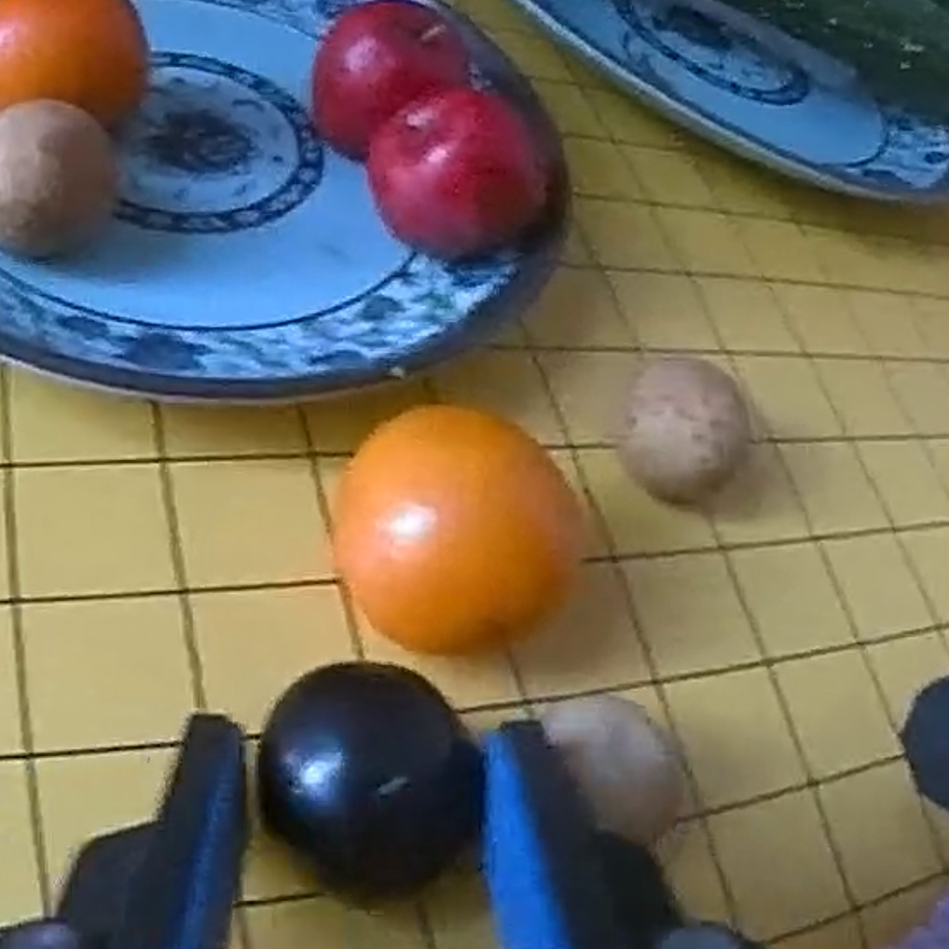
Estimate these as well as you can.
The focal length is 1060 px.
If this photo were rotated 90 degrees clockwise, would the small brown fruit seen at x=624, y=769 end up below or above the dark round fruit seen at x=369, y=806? below
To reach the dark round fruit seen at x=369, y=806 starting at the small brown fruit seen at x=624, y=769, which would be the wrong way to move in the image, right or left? right
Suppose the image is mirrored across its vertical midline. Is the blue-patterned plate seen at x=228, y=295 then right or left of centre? right
